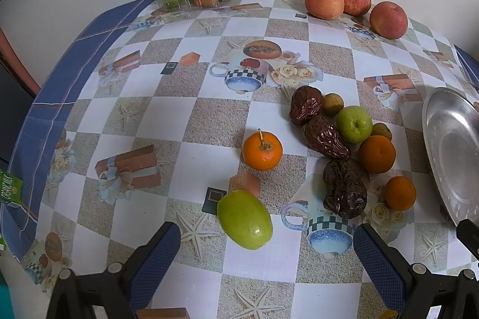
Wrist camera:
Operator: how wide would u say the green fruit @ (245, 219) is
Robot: 4.9 centimeters.
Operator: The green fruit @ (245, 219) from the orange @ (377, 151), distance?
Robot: 13.7 centimeters.
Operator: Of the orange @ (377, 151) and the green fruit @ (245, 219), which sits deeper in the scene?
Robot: The orange.
